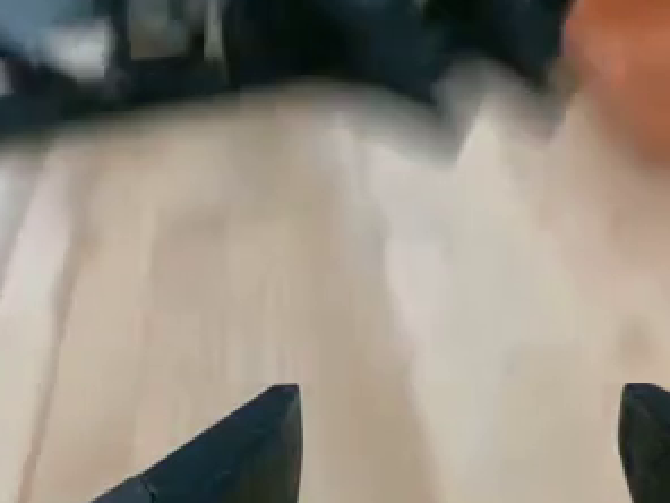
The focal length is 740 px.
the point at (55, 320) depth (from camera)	432mm.
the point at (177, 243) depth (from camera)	470mm.
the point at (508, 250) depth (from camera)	415mm.
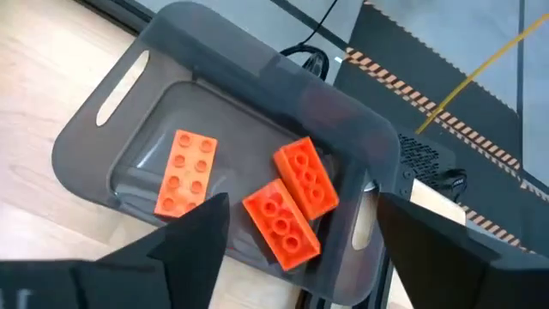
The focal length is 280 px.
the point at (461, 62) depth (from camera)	1980mm.
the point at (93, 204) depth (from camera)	196mm.
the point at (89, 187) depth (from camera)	197mm.
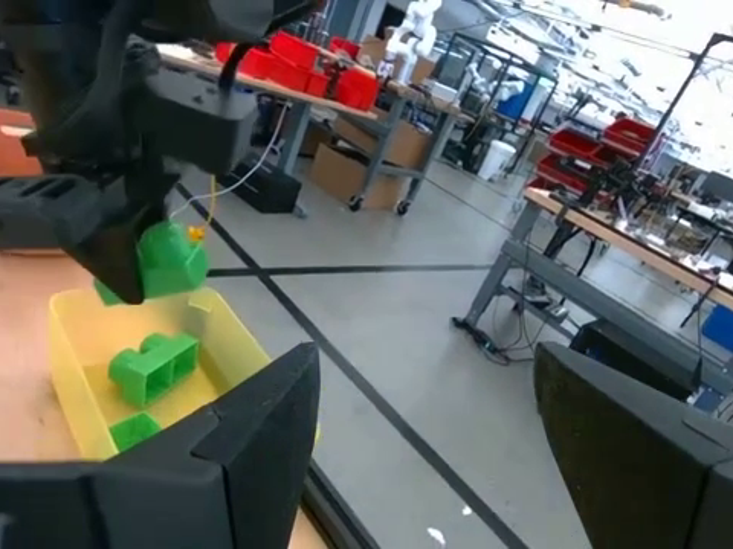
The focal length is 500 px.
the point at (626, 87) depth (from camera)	4233mm.
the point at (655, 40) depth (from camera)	4005mm.
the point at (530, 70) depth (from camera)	4453mm.
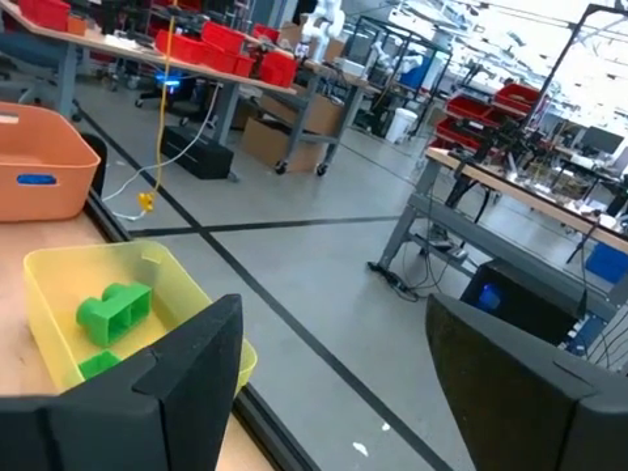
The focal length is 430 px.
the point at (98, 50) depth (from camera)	2153mm.
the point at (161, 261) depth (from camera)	411mm.
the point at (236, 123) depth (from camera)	3972mm.
